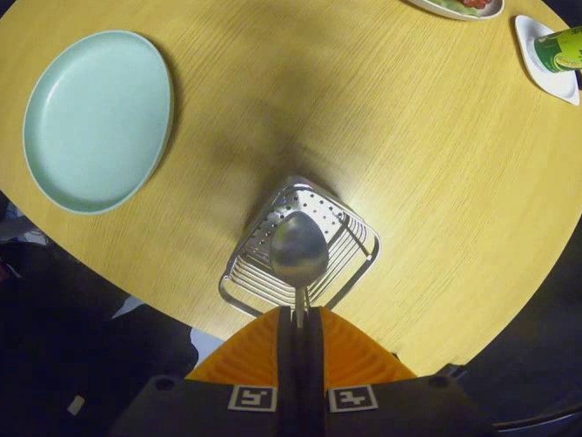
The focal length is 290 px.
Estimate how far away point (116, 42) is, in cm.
21.2
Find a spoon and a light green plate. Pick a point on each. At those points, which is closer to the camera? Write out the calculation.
Spoon: at (298, 248), depth: about 16.0 cm
Light green plate: at (97, 120), depth: about 23.8 cm
Depths: 16.0 < 23.8
Answer: spoon
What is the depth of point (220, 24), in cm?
23.1
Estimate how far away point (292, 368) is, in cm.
8.3
